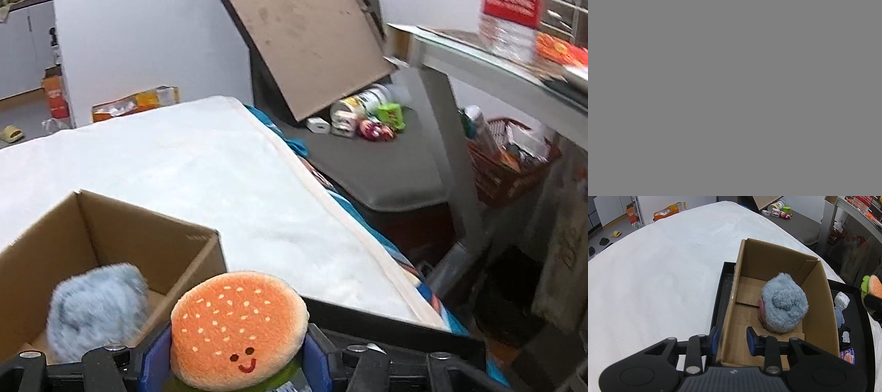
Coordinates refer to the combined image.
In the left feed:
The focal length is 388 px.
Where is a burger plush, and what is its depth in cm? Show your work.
Position in the image: (239, 337)
Opposite edges: (171, 334), (305, 335)
Apparent span = √((305 - 171)² + (335 - 334)²) = 134 px
True span ≈ 4.2 cm
Depth = focal length · true span / apparent span = 388 · 4.2 / 134 = 12.2 cm
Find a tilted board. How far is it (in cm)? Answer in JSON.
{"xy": [300, 15], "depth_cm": 73.2}
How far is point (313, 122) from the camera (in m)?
0.73
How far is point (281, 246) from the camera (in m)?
0.40
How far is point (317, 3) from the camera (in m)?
0.74
